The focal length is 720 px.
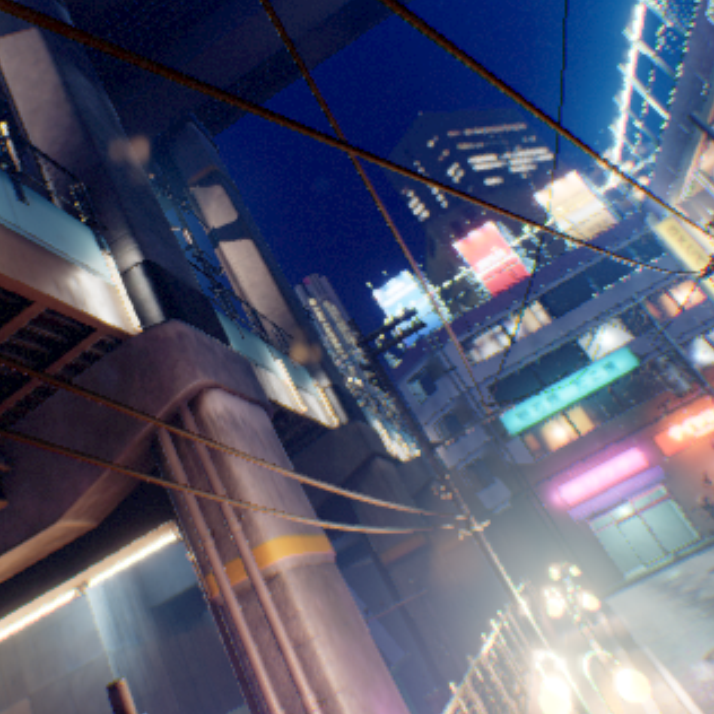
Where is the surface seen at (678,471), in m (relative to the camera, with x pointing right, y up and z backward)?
(15.85, -5.42, -41.45)

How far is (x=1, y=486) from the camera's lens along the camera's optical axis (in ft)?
41.5

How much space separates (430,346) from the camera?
44.8m

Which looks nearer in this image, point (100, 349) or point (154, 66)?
point (154, 66)

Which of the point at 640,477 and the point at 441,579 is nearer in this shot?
the point at 441,579

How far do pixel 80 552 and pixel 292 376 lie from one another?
11.4 metres

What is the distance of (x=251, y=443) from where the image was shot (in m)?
13.4

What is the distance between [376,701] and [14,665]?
629 inches

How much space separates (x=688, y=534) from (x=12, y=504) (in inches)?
1547

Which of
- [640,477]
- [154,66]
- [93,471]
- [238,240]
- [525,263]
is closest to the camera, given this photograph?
[154,66]

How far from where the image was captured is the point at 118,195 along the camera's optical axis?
46.9 ft

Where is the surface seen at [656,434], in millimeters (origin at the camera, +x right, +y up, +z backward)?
(15022, -3672, -41806)

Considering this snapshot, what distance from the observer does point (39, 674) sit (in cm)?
2271

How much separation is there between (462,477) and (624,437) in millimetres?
9080

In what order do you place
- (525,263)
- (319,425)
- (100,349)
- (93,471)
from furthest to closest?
(525,263)
(319,425)
(100,349)
(93,471)

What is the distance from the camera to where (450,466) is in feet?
151

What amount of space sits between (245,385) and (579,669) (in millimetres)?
13907

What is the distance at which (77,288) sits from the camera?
1151 cm

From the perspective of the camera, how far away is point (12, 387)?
1231cm

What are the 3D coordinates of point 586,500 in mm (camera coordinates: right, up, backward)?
(11592, -7222, -42314)

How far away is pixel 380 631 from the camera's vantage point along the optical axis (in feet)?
228

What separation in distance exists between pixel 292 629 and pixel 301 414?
11.3 m

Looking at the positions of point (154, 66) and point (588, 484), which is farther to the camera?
point (588, 484)
